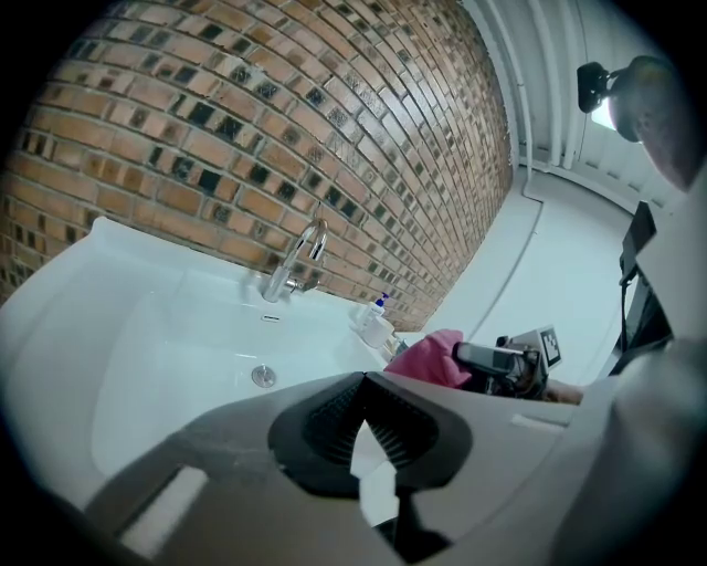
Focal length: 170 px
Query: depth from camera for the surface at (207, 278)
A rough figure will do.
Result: 32 centimeters
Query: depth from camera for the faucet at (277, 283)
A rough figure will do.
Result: 42 centimeters
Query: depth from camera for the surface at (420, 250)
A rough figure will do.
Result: 82 centimeters
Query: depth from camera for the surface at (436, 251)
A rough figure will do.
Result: 91 centimeters
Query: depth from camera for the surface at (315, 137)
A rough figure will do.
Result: 33 centimeters
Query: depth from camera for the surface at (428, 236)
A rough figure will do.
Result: 79 centimeters
